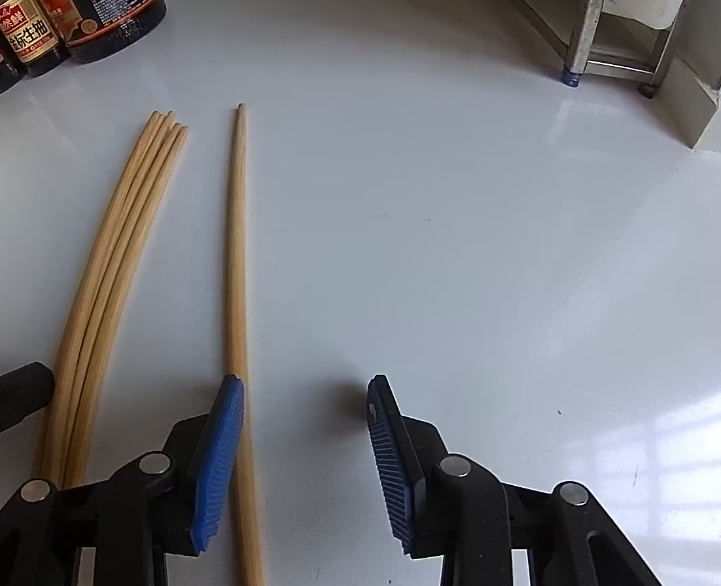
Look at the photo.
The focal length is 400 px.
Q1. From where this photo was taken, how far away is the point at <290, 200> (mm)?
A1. Somewhere near 165 millimetres.

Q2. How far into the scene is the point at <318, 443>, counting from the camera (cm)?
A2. Depth: 12.3 centimetres.

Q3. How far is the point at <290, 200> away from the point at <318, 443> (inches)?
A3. My estimate is 3.9 inches.

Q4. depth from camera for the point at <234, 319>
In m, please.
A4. Depth: 0.140 metres.

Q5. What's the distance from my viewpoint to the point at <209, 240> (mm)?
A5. It's about 158 millimetres away.

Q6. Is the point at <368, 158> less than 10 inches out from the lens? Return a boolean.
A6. True

